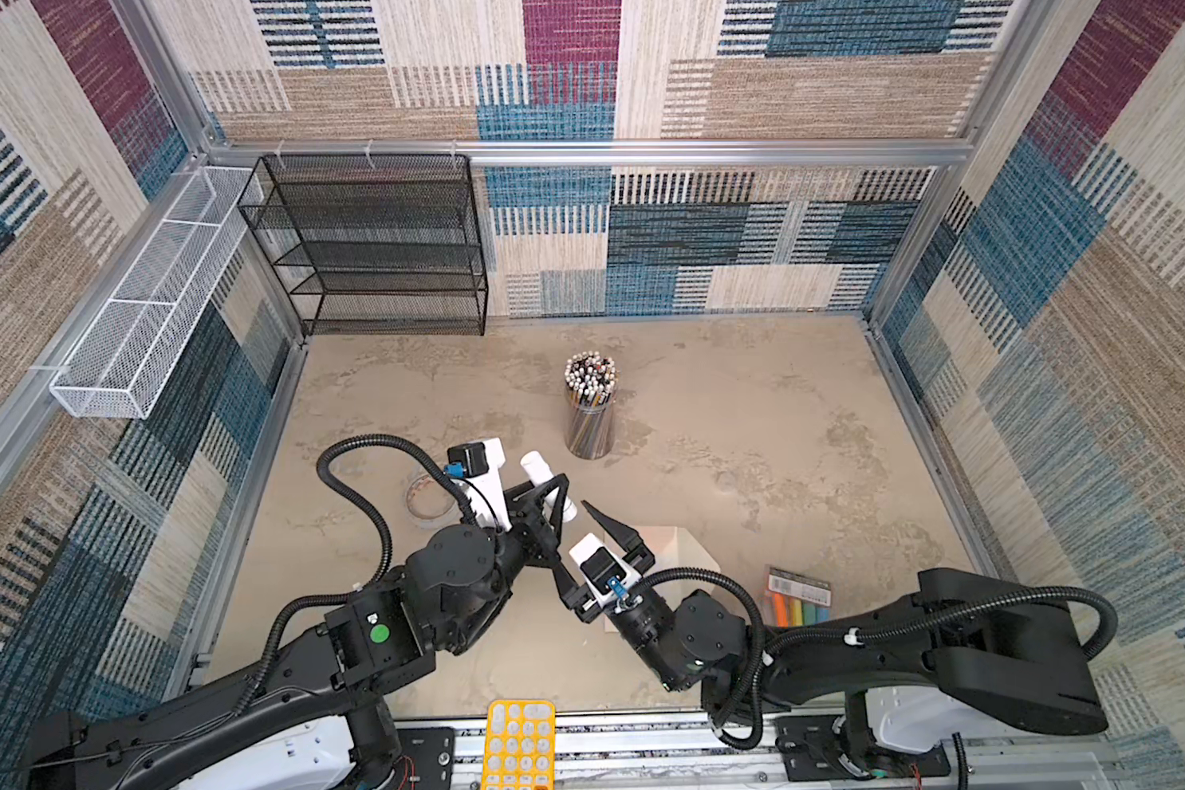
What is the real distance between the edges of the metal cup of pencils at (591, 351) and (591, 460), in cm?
20.2
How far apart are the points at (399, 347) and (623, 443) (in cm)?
48.1
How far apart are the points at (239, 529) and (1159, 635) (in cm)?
125.5
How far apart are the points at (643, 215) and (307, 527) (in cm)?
76.8
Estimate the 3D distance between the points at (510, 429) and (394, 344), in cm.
31.9
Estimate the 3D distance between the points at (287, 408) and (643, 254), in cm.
72.4
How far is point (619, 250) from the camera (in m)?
1.142
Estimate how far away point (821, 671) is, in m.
0.527
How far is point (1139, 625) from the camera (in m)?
0.706
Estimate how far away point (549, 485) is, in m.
0.654
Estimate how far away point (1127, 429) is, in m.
0.711
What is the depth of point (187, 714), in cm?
45.5
